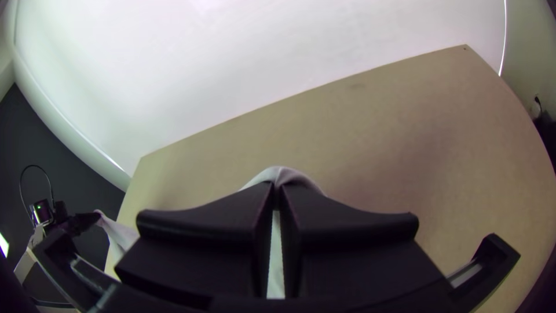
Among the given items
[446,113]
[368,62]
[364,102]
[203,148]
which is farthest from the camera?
[203,148]

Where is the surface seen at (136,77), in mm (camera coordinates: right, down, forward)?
(-408, -159, 461)

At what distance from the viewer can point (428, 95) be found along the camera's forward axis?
262mm

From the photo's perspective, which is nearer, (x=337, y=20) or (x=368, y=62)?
(x=337, y=20)

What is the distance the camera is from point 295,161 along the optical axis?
1.079ft

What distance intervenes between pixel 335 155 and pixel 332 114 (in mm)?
89

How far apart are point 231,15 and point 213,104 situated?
0.812 ft

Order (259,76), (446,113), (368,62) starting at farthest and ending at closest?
1. (259,76)
2. (368,62)
3. (446,113)

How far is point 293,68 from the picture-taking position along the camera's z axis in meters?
0.422

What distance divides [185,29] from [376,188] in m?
0.467

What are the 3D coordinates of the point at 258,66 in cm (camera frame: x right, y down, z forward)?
(-4.1, -14.7, 42.7)

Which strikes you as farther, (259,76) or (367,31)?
(259,76)

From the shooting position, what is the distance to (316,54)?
393mm

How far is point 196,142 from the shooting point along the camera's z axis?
548 mm

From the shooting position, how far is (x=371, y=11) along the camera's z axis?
308 millimetres

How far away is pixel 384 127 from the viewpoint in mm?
278

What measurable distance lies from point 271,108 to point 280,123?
65 mm

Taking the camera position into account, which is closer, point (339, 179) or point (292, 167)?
point (339, 179)

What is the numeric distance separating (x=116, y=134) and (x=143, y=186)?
315 mm

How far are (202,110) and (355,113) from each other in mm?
405

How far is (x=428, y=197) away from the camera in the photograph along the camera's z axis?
18.2 cm

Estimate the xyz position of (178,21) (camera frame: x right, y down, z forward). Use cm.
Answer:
(-21.8, -24.3, 35.0)

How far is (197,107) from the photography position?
0.526 m
